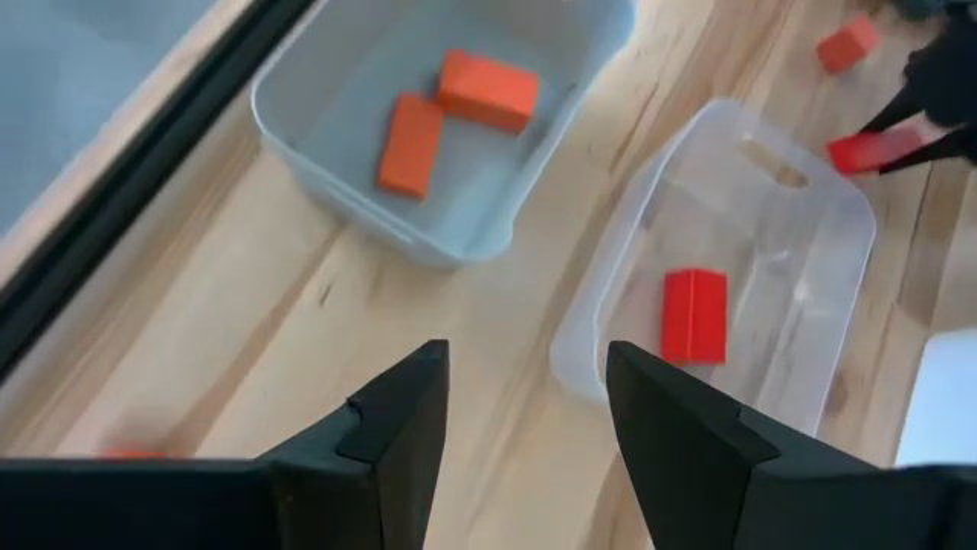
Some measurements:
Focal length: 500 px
Which side edge of the image, right or left, would the red block near (693, 307) reach if pushed sideways along the longest route out? Left.
Seen by the camera, which item is not farther right, the red block near (693, 307) or the orange block near (486, 90)? The orange block.
